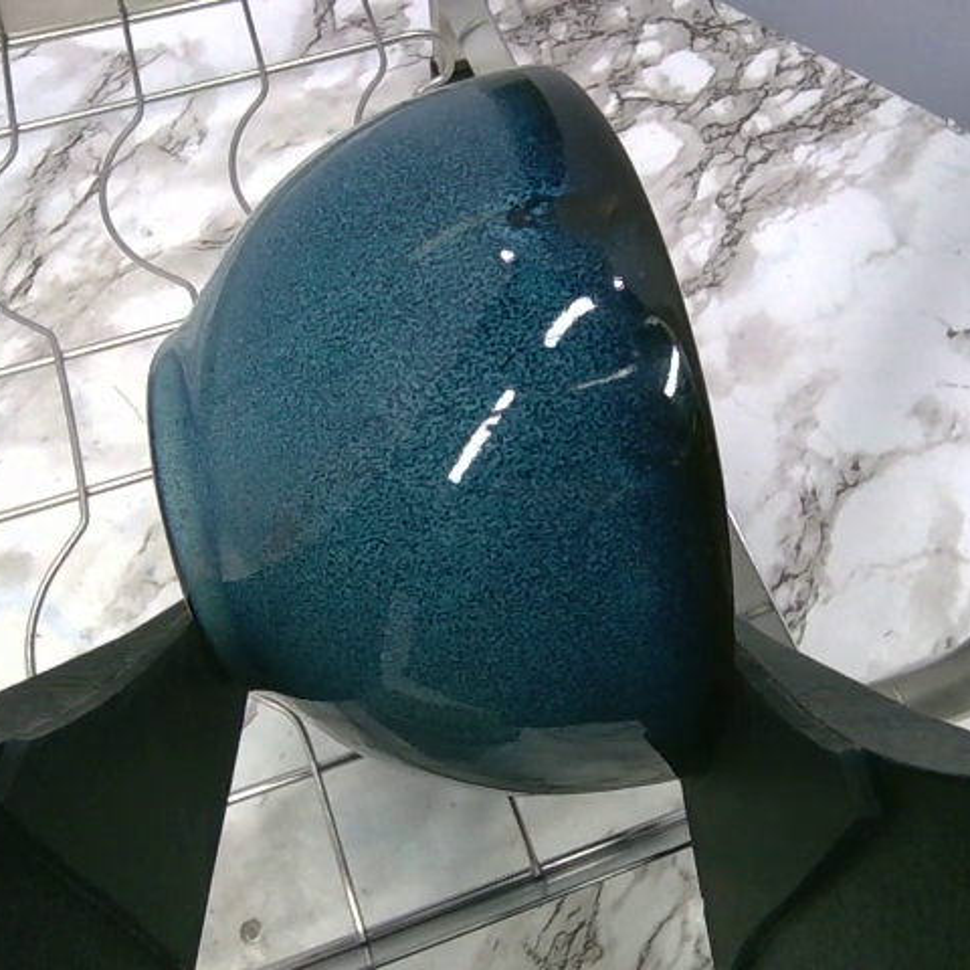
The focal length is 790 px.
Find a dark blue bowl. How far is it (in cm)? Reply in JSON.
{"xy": [441, 483], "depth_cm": 8.6}
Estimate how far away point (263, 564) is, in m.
0.10
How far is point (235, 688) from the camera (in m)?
0.13
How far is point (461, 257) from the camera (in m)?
0.09
